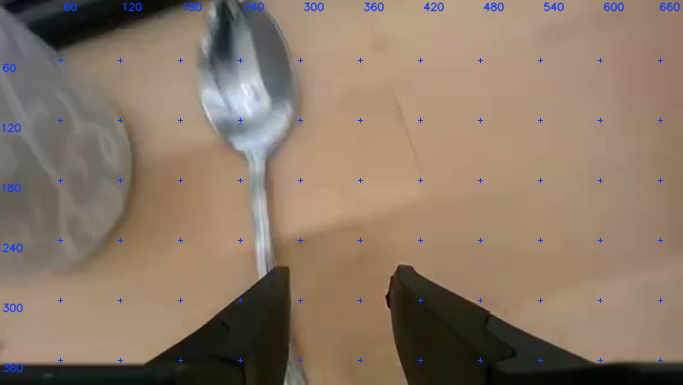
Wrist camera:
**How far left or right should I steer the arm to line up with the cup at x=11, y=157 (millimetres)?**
84 left

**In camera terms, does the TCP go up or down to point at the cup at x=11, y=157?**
up

